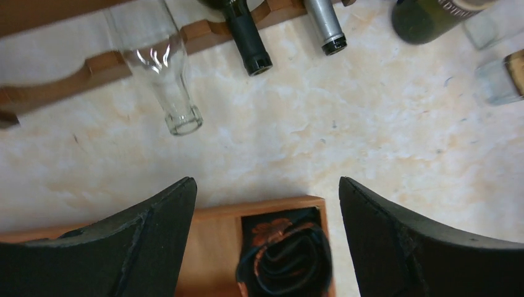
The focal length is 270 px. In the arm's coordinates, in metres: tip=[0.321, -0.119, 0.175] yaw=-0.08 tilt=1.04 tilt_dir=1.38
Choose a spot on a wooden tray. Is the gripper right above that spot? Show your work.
Wooden tray: at (212, 255)
Where the gripper would land: (239, 187)
Error right in the image: about -0.027 m
Error up in the image: about -0.073 m
Image right, in the arm's axes = (cos(yaw), sin(yaw)) = (cos(-0.08), sin(-0.08)) = (0.997, -0.080)
Image up, in the arm's axes = (-sin(yaw), cos(yaw)) = (0.080, 0.997)
Move = error right * image right + error up * image up = -0.027 * (0.997, -0.080) + (-0.073) * (0.080, 0.997) = (-0.033, -0.071) m
Goal = tip + move = (0.321, -0.119) + (-0.033, -0.071) = (0.288, -0.190) m
Length of the move = sqrt((-0.033)^2 + (-0.071)^2) = 0.078 m
Lined up (within 0.02 m)? 0.078 >= 0.02, so no
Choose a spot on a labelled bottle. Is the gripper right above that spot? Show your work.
Labelled bottle: at (330, 24)
Where the gripper would land: (239, 187)
Error right in the image: about 0.094 m
Error up in the image: about 0.182 m
Image right, in the arm's axes = (cos(yaw), sin(yaw)) = (cos(-0.08), sin(-0.08)) = (0.997, -0.080)
Image up, in the arm's axes = (-sin(yaw), cos(yaw)) = (0.080, 0.997)
Move = error right * image right + error up * image up = 0.094 * (0.997, -0.080) + 0.182 * (0.080, 0.997) = (0.108, 0.174) m
Goal = tip + move = (0.321, -0.119) + (0.108, 0.174) = (0.429, 0.055) m
Length of the move = sqrt(0.108^2 + 0.174^2) = 0.205 m
Lined up (within 0.02 m)? 0.205 >= 0.02, so no
